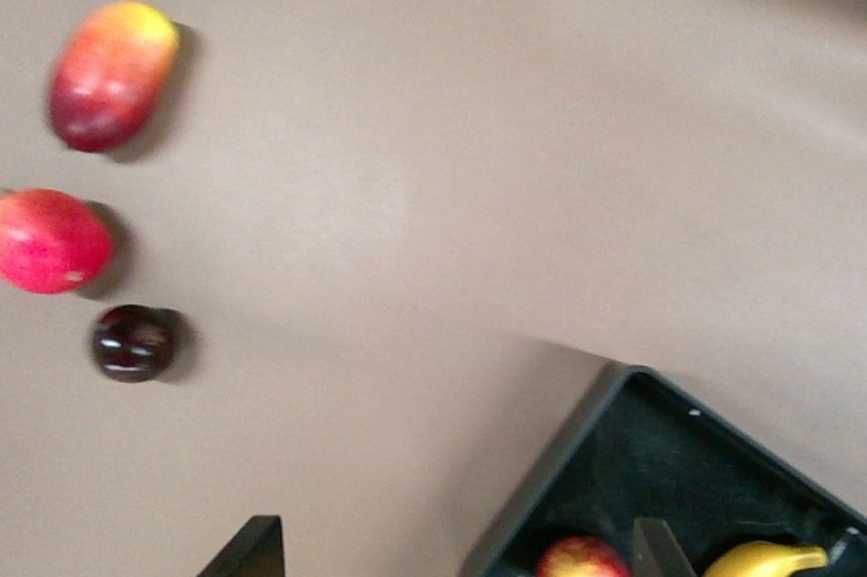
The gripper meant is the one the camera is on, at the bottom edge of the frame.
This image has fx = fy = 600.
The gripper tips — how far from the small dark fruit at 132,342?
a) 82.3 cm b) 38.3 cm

b

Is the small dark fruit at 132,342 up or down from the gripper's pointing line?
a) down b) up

b

